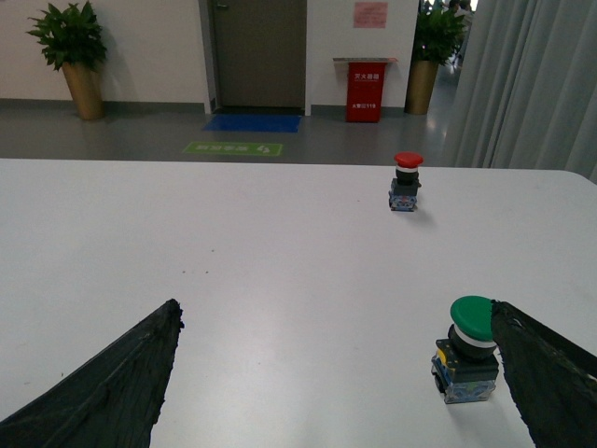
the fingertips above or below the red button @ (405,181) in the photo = below
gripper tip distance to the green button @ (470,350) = 0.180 m
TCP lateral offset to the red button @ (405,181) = 0.132 m to the right
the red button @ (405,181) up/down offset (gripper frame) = 0.124 m down
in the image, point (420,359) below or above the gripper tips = below
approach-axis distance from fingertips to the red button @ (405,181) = 0.386 m
